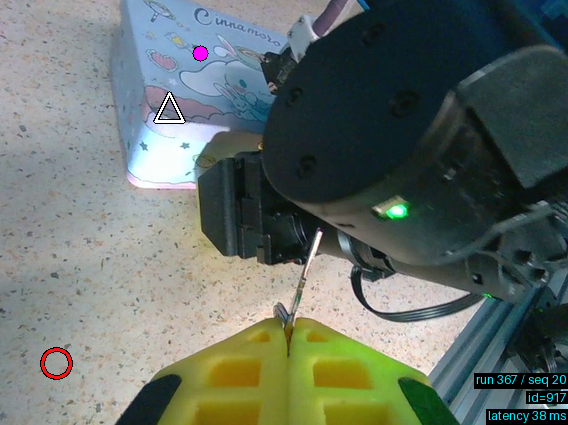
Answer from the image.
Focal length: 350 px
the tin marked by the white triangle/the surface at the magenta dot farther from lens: surface at the magenta dot
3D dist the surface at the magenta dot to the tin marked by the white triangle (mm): 65
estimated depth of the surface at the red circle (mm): 172
